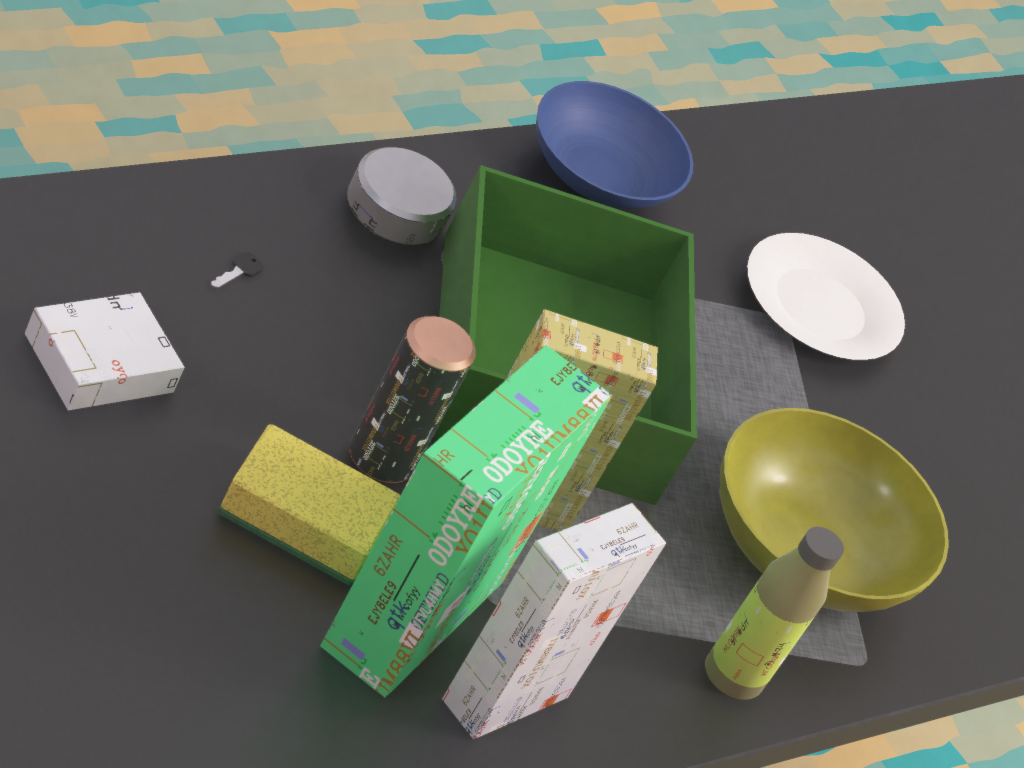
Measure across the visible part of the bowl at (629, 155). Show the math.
Actual size ≈ 14.3 cm
Edges: (538, 110), (686, 184)
Size in pixels = √((686 − 538)² + (184 − 110)²) = 165 px
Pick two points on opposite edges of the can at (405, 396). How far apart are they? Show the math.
Actual size ≈ 5.2 cm
Edges: (380, 383), (443, 416)
Size in pixels = √((443 − 380)² + (416 − 383)²) = 71 px
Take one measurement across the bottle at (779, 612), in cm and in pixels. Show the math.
Actual size ≈ 4.8 cm
Edges: (750, 592), (804, 630)
Size in pixels = √((804 − 750)² + (630 − 592)²) = 66 px
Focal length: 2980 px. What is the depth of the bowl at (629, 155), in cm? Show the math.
Distance = focal length × actual size ÷ size in pixels = 2980 × 14.3 ÷ 165 = 258.3 cm
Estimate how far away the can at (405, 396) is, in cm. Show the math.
Distance = focal length × actual size ÷ size in pixels = 2980 × 5.2 ÷ 71 = 218.3 cm
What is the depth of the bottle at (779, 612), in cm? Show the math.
Distance = focal length × actual size ÷ size in pixels = 2980 × 4.8 ÷ 66 = 216.7 cm
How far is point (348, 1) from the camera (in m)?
3.975
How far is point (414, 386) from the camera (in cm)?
214.9
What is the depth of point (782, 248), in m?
2.581
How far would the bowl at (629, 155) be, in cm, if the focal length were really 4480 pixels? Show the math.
Distance = focal length × actual size ÷ size in pixels = 4480 × 14.3 ÷ 165 = 388.3 cm
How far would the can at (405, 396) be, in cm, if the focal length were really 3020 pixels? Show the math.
Distance = focal length × actual size ÷ size in pixels = 3020 × 5.2 ÷ 71 = 221.2 cm
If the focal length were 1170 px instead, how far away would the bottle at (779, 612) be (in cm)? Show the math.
Distance = focal length × actual size ÷ size in pixels = 1170 × 4.8 ÷ 66 = 85.1 cm
